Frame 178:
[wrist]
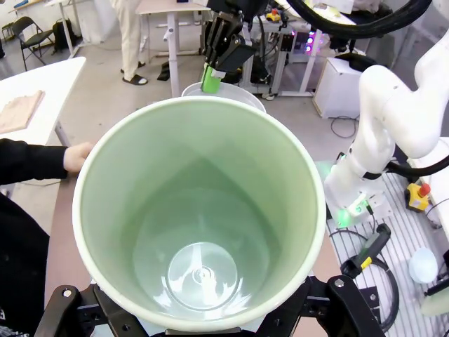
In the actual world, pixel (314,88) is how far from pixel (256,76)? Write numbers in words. Seventy-one centimetres.
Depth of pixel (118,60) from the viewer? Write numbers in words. Two hundred sixty centimetres.
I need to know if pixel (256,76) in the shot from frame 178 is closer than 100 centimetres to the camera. No.
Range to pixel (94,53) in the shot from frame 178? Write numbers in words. Two hundred seventy-three centimetres.
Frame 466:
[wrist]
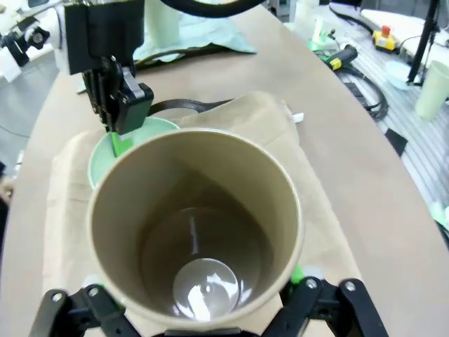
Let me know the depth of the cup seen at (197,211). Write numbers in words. Seventeen centimetres.
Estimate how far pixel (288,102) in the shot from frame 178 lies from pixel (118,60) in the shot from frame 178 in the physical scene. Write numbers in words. One hundred ninety-five centimetres.
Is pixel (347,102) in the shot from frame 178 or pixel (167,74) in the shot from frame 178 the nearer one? Pixel (347,102) in the shot from frame 178.
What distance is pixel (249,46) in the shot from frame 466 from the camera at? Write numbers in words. Forty-eight centimetres.
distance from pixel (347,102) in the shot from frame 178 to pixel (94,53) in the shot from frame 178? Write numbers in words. Two hundred ninety-five centimetres.
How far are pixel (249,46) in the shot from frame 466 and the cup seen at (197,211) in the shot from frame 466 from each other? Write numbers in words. Forty-three centimetres.
